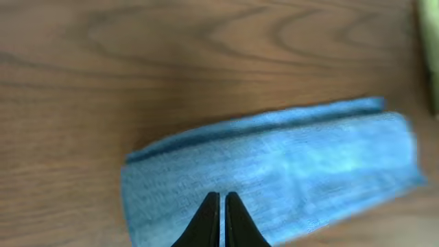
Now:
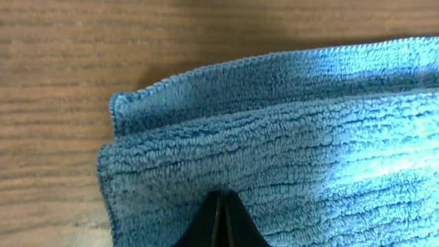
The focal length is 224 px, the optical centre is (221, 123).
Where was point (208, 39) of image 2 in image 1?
[169, 126]
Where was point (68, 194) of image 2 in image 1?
[99, 217]
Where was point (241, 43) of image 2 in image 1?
[187, 126]
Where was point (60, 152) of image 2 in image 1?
[93, 194]
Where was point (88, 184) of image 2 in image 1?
[109, 210]
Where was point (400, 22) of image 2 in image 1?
[268, 106]
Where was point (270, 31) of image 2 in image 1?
[201, 119]
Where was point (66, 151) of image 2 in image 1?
[97, 194]
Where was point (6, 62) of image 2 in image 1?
[64, 149]
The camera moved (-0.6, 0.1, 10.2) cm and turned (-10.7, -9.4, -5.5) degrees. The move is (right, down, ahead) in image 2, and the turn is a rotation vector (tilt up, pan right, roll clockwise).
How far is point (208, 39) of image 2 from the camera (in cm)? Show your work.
Same point in image 1: (169, 126)
Lens distortion: small
Without the rotation = (169, 126) rotated by (10.7, 9.4, 5.5) degrees = (208, 81)
Shift in y = 81 - 39 = 42 px
Pixels from centre = 81 - 123 = -42 px
Depth = (focal length × move down - pixels from centre × move ahead) / shift = (224 × 0.1 - (-42) × 10.2) / 42 = (22.4 - (-428.4)) / 42 = 450.8 / 42 = 10.7 cm
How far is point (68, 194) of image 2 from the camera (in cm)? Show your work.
Same point in image 1: (99, 217)
Lens distortion: small
Without the rotation = (99, 217) rotated by (10.7, 9.4, 5.5) degrees = (142, 157)
Shift in x = 142 - 68 = 74 px
Pixels from centre = 142 - 221 = -79 px
Depth = (focal length × move right - pixels from centre × move ahead) / shift = (224 × (-0.6) - (-79) × 10.2) / 74 = (-134.4 - (-805.8)) / 74 = 671.4 / 74 = 9.1 cm
